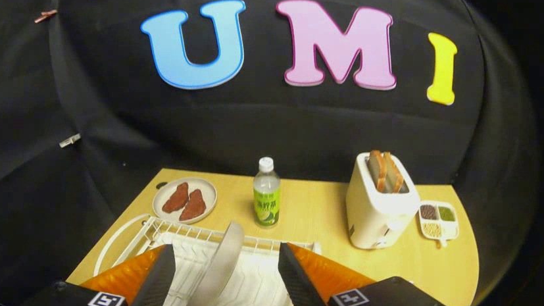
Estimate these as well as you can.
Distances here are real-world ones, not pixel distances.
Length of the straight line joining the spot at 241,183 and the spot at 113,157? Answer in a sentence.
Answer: The distance from the spot at 241,183 to the spot at 113,157 is 0.632 meters.
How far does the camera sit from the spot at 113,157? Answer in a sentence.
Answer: The z-distance from the camera to the spot at 113,157 is 0.792 meters.
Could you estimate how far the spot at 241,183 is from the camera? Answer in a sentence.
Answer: The distance from the camera to the spot at 241,183 is 0.702 meters.
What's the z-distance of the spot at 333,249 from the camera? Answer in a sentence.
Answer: From where the picture was taken, the spot at 333,249 is about 0.444 meters away.
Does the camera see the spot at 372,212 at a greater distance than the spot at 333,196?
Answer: no
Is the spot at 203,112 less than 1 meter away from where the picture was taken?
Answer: yes
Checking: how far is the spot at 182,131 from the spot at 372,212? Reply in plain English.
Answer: Straight-line distance, the spot at 182,131 to the spot at 372,212: 0.657 meters.
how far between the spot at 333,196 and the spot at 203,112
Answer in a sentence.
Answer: distance from the spot at 333,196 to the spot at 203,112 is roughly 0.508 meters
